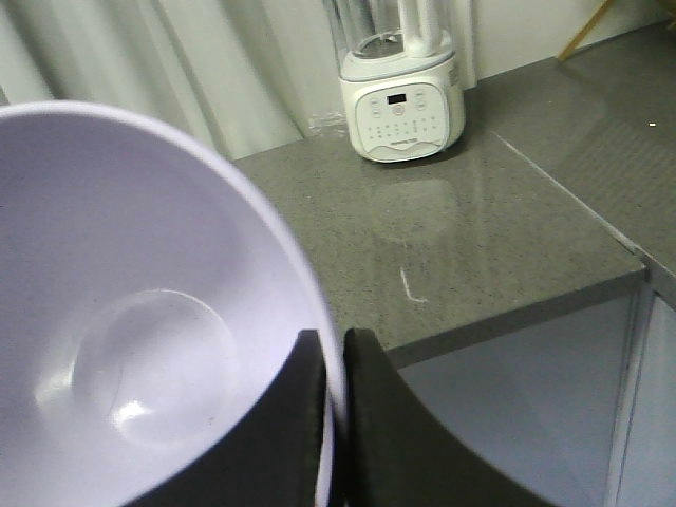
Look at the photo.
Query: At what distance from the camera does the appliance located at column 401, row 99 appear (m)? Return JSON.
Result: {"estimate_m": 0.818}
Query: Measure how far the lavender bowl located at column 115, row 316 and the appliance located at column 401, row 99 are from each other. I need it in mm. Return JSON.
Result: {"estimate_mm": 712}
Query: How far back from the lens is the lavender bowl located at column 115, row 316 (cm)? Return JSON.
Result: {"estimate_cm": 17.1}
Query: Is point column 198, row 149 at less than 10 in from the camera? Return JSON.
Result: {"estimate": true}
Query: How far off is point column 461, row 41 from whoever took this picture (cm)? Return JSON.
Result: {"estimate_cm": 104.3}
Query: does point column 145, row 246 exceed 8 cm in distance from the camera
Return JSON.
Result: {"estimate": true}
